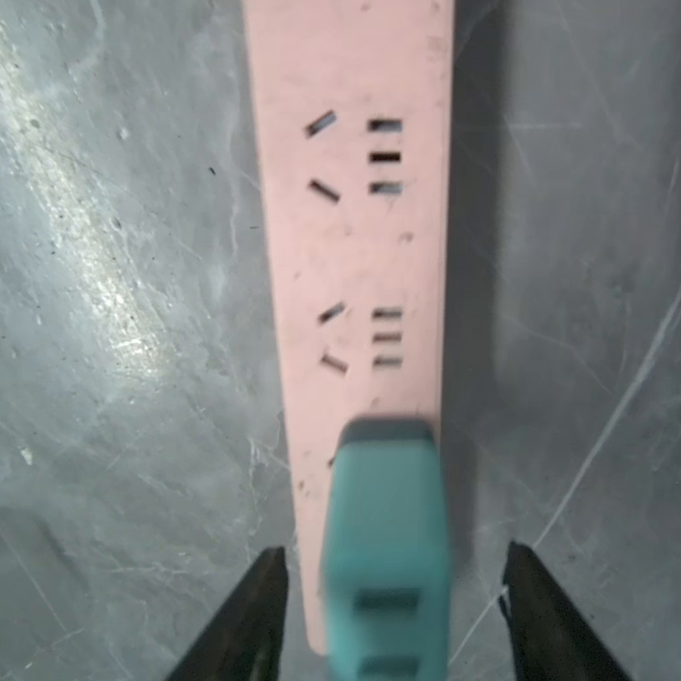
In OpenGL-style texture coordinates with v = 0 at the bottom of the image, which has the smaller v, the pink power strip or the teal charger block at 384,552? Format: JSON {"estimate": "the teal charger block"}
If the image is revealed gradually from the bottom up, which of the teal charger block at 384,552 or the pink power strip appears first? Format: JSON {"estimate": "the teal charger block"}
